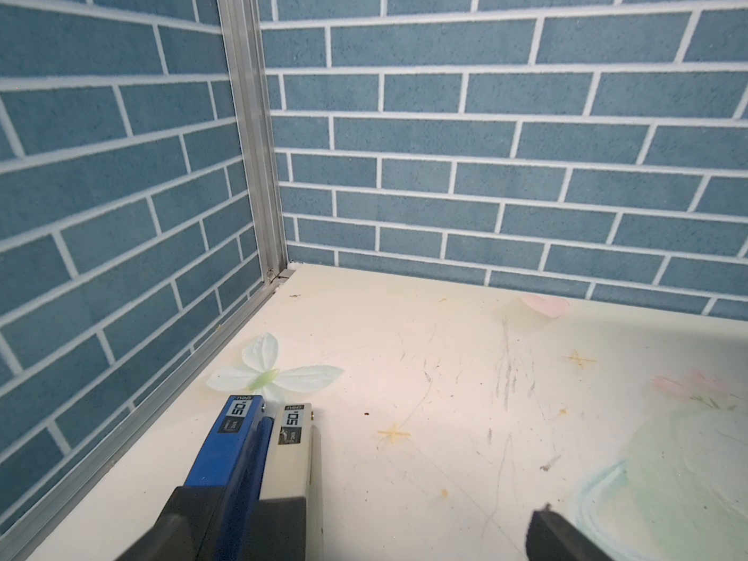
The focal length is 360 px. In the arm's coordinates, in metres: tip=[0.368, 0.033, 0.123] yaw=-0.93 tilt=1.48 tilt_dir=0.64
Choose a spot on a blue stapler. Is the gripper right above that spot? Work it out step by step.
Blue stapler: at (229, 449)
Spot straight below the gripper: below the image
Gap right in the image ≈ -0.076 m
Gap up in the image ≈ 0.084 m
Image right, in the arm's axes = (cos(yaw), sin(yaw)) = (cos(-0.93), sin(-0.93)) = (0.598, -0.802)
Image up, in the arm's axes = (-sin(yaw), cos(yaw)) = (0.802, 0.598)
Move = gap right × image right + gap up × image up = -0.076 × (0.598, -0.802) + 0.084 × (0.802, 0.598) = (0.022, 0.111) m
Target = tip + move = (0.368, 0.033) + (0.022, 0.111) = (0.390, 0.144) m
Distance to move = √(0.022² + 0.111²) = 0.113 m
Lined up (within 0.02 m)? 0.113 ≥ 0.02, so no
